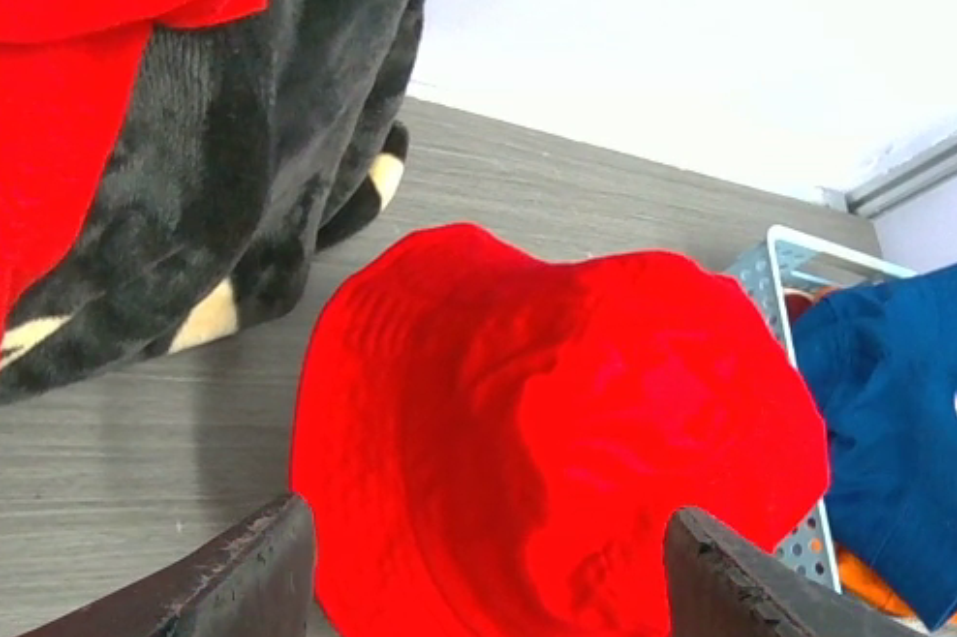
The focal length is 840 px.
Operator: The gripper tips — how far from the red hat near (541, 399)? (Unit: cm)
Robot: The red hat is 13.0 centimetres away.
